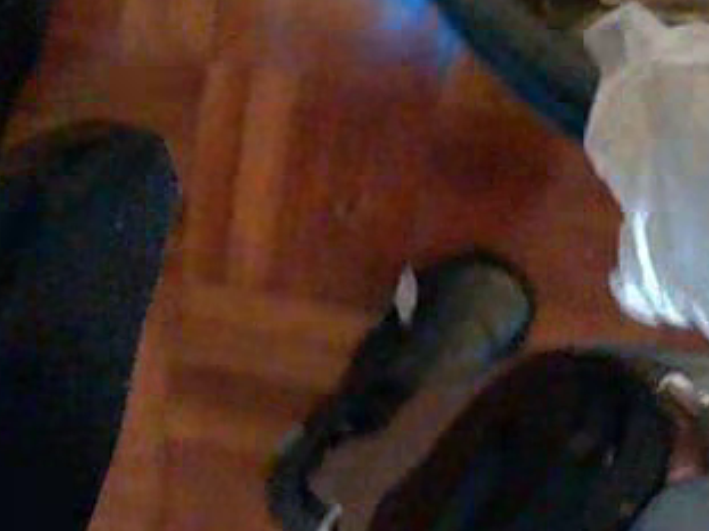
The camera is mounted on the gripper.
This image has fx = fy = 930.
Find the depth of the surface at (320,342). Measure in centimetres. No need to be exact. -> 61 cm.
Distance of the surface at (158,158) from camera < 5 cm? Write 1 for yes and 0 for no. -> 0
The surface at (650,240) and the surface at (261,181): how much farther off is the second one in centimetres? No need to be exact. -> 47 cm.
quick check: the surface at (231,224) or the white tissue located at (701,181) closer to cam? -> The white tissue located at (701,181).
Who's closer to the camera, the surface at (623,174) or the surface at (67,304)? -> The surface at (67,304).
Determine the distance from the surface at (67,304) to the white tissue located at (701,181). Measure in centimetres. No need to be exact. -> 7 cm.
